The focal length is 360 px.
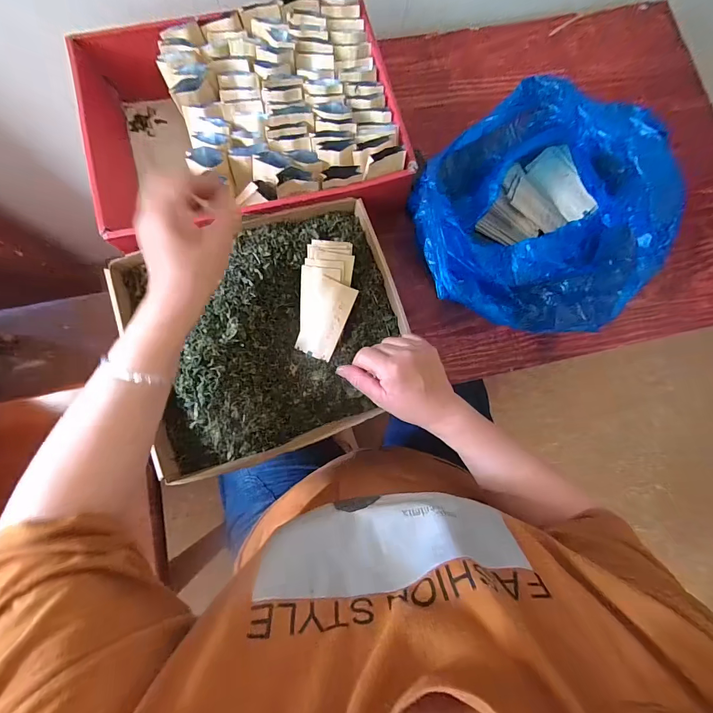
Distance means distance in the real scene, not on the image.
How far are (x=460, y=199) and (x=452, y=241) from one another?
0.285 ft

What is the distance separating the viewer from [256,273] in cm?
44.4

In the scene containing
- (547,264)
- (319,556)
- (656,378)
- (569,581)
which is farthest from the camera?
(656,378)

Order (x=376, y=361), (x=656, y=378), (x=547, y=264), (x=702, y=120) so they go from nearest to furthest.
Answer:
(x=376, y=361) → (x=547, y=264) → (x=702, y=120) → (x=656, y=378)

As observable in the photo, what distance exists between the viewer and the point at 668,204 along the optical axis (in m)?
0.440

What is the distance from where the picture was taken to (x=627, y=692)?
0.180 metres

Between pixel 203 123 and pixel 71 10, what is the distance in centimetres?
73.3

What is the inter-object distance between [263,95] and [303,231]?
178 mm

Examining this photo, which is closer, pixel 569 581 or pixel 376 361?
pixel 569 581

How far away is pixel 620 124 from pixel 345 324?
0.429m

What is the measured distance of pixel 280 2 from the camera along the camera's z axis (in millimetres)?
470

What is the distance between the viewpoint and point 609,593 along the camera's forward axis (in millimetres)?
228

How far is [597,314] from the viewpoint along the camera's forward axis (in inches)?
19.13

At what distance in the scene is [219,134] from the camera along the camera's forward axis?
0.447m

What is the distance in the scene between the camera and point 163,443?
411 millimetres

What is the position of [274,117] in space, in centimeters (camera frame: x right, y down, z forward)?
(-10.3, -30.1, 44.8)

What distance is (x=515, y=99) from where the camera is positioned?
1.560 ft

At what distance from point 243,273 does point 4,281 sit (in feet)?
3.474

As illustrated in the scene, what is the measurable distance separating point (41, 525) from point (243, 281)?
297mm

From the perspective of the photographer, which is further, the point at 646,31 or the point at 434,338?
the point at 646,31

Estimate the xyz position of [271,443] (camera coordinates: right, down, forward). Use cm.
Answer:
(-10.4, 10.7, 43.7)

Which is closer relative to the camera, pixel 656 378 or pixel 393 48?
pixel 393 48

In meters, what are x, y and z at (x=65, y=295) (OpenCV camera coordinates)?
(-0.914, -0.191, 1.114)
